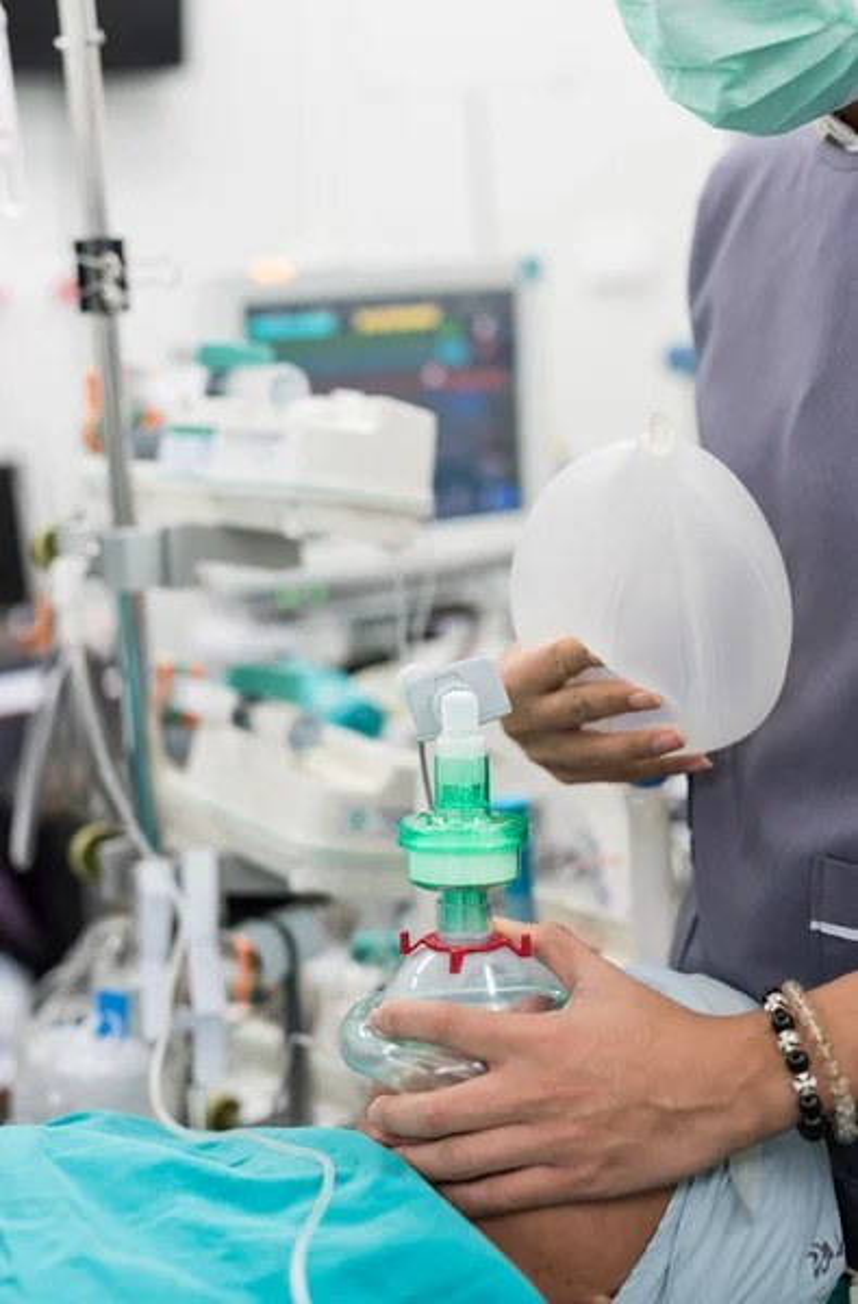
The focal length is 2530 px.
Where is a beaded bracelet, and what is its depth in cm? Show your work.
Pixel: (796, 1066)
Endpoints: (772, 987), (819, 1139)
Size in pixels = √((819 − 772)² + (1139 − 987)²) = 159 px
Real size ≈ 6.5 cm
Depth = focal length × real size ÷ size in pixels = 2530 × 6.5 ÷ 159 = 103.4 cm
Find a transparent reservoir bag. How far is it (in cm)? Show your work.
Pixel: (661, 583)
Endpoints: (570, 466), (765, 718)
Size in pixels = √((765 − 570)² + (718 − 466)²) = 319 px
Real size ≈ 14.9 cm
Depth = focal length × real size ÷ size in pixels = 2530 × 14.9 ÷ 319 = 118.2 cm
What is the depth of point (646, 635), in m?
1.192
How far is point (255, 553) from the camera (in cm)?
157.3
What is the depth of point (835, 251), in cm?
117.0
